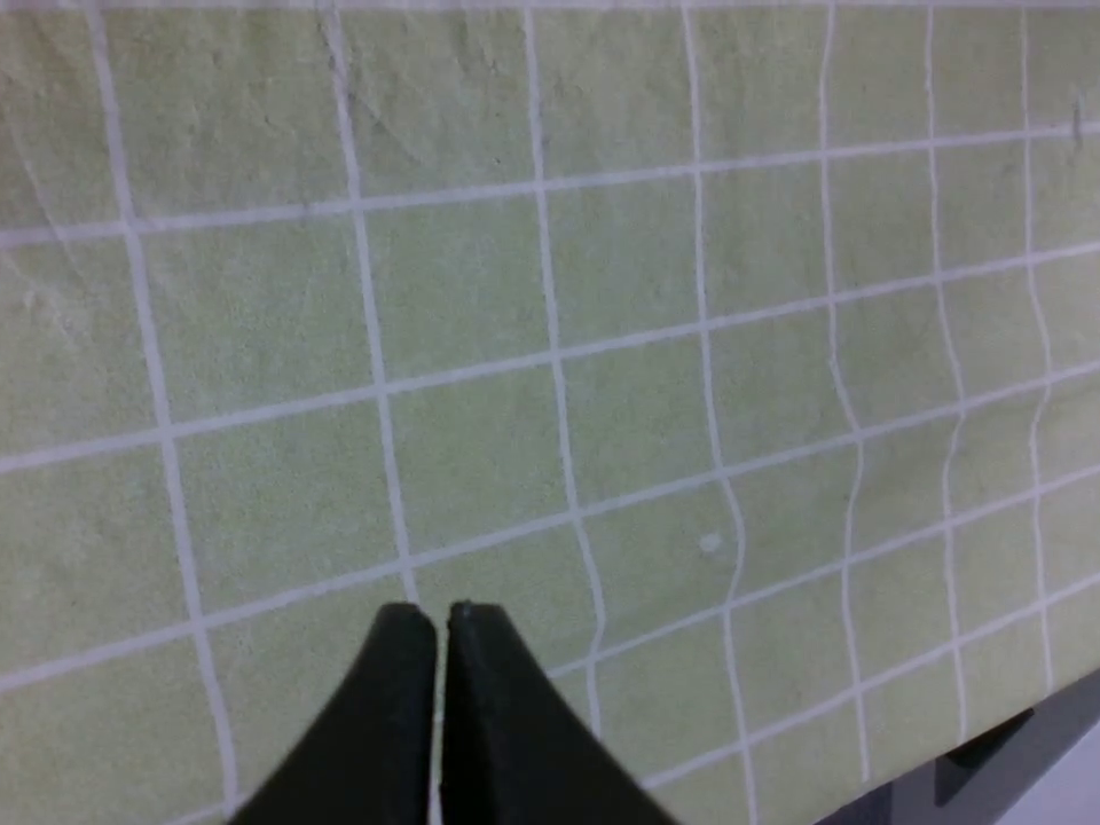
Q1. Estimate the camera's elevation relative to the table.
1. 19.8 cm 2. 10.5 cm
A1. 1

